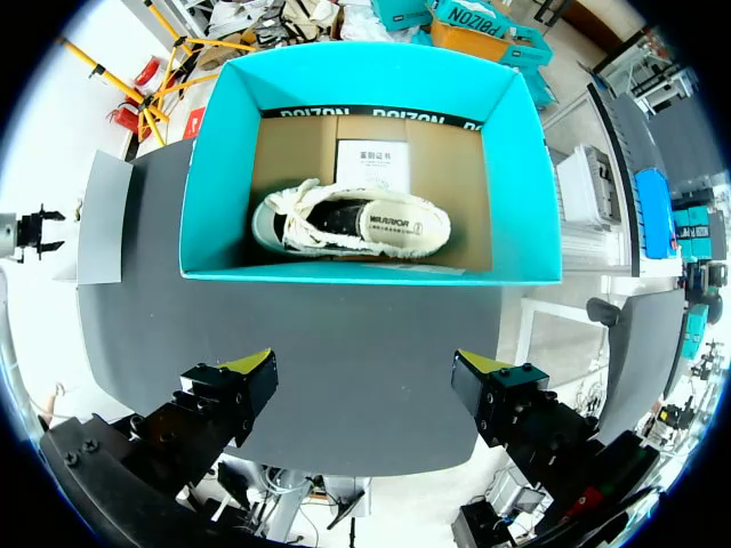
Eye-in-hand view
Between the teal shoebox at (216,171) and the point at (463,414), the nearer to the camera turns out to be the teal shoebox at (216,171).
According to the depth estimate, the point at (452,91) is twenty-six centimetres from the camera.
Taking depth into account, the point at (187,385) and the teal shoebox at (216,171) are twenty-seven centimetres apart.
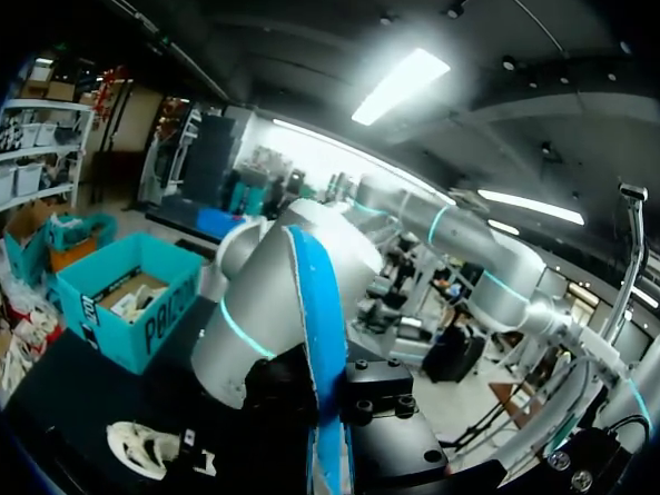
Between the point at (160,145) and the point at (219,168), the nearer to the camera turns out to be the point at (219,168).
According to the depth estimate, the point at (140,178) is two hundred eighty-five centimetres from the camera.
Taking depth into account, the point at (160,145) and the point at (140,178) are sixty-five centimetres apart.
